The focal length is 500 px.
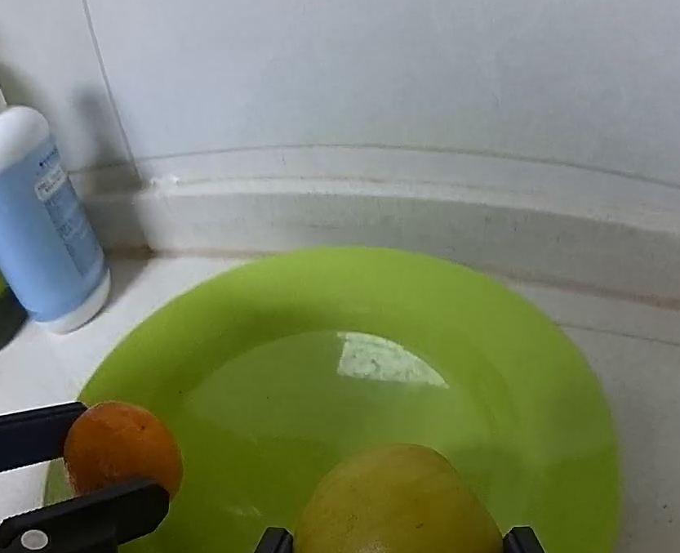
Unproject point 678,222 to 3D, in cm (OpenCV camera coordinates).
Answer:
(16.1, -3.6, 20.6)

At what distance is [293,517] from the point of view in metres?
0.16

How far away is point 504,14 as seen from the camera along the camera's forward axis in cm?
18.9

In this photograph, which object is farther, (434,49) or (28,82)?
(28,82)

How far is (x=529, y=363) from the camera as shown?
0.19m

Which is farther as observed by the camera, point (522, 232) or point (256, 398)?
point (522, 232)

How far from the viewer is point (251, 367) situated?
0.22 metres

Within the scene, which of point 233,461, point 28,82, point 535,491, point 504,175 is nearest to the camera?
point 535,491

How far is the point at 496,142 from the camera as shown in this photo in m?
0.23

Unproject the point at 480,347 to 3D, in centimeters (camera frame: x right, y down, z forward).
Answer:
(5.8, 2.8, 20.0)

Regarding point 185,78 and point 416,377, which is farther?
point 185,78

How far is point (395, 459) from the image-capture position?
0.347 ft

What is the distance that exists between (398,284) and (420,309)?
0.69 inches

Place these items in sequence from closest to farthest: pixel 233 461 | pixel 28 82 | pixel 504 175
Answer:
1. pixel 233 461
2. pixel 504 175
3. pixel 28 82

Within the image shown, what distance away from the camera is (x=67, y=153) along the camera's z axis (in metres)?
0.31

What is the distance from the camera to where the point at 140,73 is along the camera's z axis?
0.843 feet

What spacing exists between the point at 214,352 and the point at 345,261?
7.6cm

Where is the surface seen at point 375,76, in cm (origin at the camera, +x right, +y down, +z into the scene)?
(1.4, -9.6, 22.7)

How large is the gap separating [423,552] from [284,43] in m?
0.22

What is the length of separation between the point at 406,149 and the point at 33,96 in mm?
250

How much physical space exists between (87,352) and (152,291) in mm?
54

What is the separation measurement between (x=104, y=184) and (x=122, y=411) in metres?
0.21

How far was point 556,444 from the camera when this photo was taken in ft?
0.51
